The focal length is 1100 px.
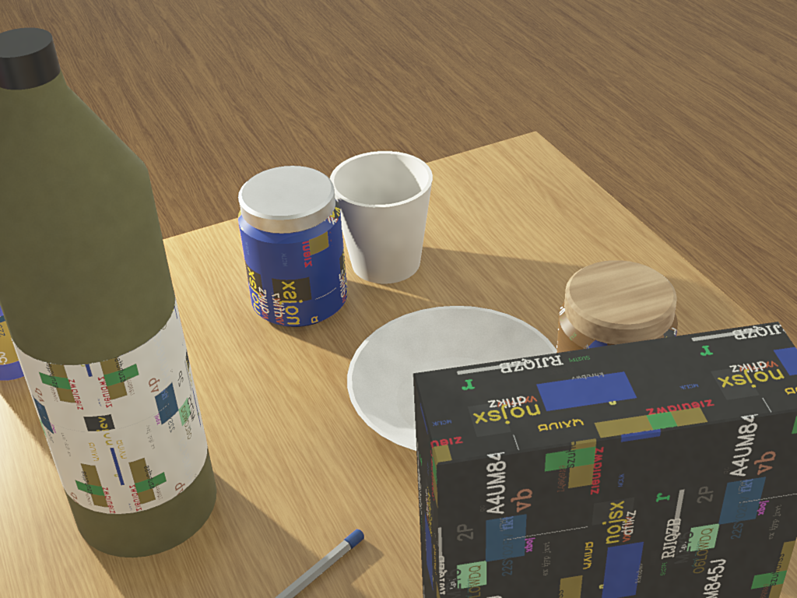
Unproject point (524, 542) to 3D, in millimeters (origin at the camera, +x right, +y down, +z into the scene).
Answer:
(54, 103, 467)

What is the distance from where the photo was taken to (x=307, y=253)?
2.521 ft

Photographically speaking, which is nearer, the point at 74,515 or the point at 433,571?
the point at 433,571

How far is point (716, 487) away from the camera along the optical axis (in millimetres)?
465

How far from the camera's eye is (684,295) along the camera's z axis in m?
0.82

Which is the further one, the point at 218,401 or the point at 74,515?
the point at 218,401

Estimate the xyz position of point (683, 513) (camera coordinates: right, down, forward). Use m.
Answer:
(0.122, 0.092, 0.472)

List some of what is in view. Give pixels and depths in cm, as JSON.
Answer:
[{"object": "cup", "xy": [384, 228], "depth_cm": 80.8}]

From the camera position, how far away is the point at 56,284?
1.724 ft

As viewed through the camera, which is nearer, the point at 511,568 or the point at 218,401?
the point at 511,568

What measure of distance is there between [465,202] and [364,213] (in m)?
0.16

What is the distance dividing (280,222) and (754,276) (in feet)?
5.35

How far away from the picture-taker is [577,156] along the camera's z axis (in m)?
2.55

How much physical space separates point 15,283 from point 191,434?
14.9 centimetres

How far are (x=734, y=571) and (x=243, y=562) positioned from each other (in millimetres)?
287

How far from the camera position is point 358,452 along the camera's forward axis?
71.4 cm

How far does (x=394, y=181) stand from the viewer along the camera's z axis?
2.822ft

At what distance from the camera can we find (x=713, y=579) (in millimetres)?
507
